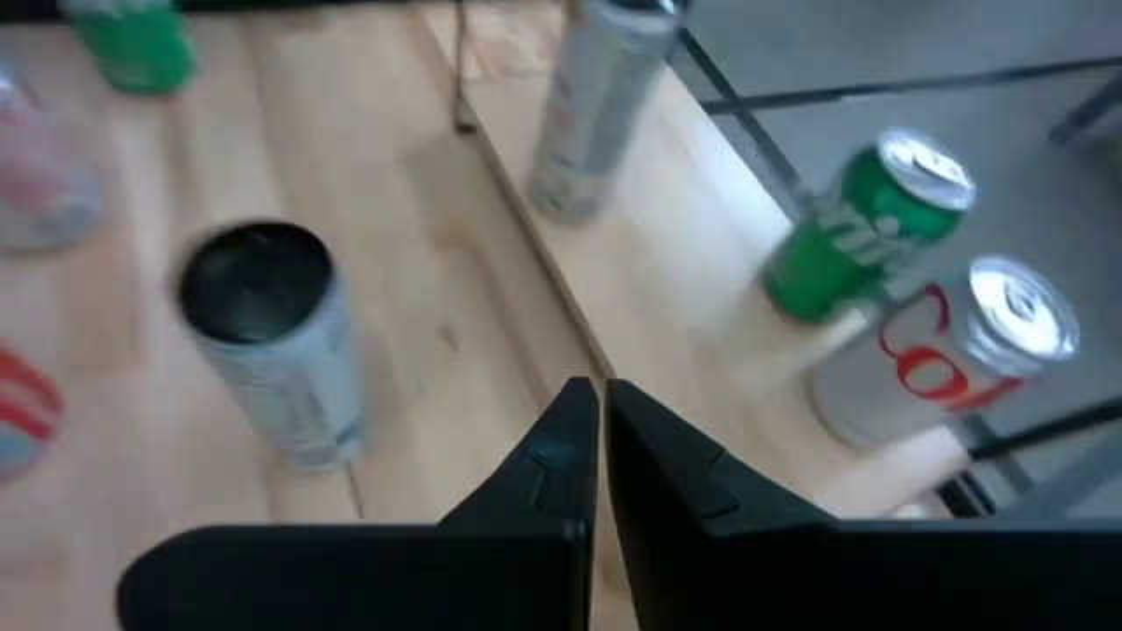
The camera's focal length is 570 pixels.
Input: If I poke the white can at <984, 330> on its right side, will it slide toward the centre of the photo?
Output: yes
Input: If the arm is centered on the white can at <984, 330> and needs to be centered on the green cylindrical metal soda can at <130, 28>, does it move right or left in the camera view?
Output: left
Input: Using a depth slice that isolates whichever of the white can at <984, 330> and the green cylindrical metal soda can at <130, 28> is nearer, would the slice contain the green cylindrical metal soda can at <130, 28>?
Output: no
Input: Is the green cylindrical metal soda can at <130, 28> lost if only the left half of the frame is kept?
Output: no
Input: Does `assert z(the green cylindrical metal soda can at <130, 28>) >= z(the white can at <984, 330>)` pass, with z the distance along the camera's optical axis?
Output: yes
